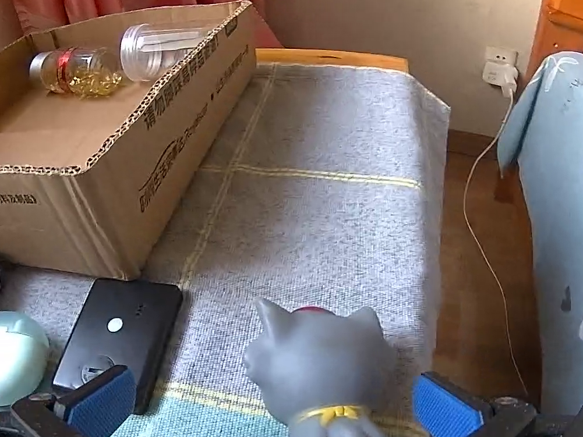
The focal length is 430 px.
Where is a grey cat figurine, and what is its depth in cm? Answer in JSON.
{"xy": [321, 368], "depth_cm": 14.5}
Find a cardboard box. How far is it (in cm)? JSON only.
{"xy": [72, 184], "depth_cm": 16.3}
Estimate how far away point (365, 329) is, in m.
0.159
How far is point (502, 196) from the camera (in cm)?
96.6
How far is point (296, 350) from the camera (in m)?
0.148
